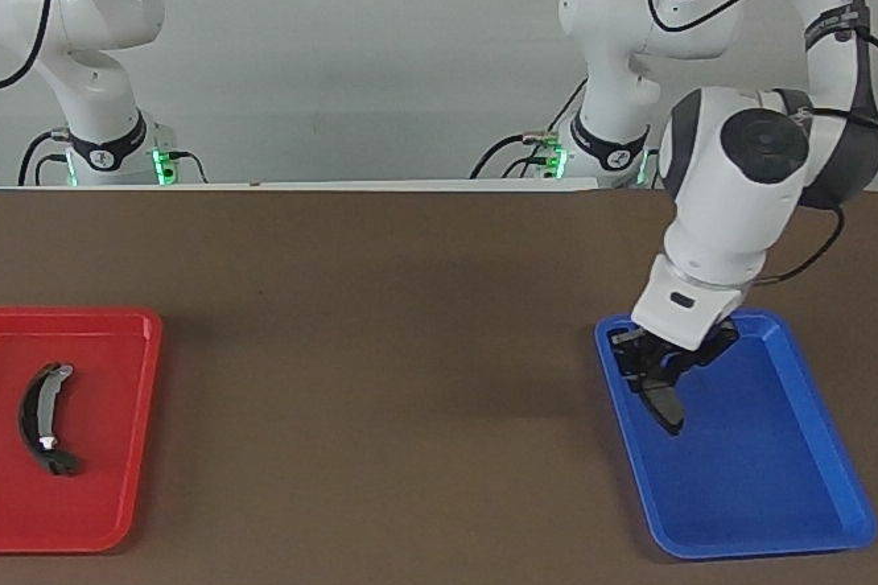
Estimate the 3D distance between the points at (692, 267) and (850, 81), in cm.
21.2
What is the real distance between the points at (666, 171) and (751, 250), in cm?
10.8
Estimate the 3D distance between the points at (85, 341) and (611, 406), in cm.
68.6
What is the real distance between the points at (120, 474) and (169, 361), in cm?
17.1
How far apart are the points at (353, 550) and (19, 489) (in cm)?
39.6
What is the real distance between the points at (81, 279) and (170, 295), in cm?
13.2
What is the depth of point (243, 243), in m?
1.176
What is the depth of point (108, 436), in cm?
98.9
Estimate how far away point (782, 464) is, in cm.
97.9
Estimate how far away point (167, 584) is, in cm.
88.6
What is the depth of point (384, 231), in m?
1.200
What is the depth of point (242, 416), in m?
1.013
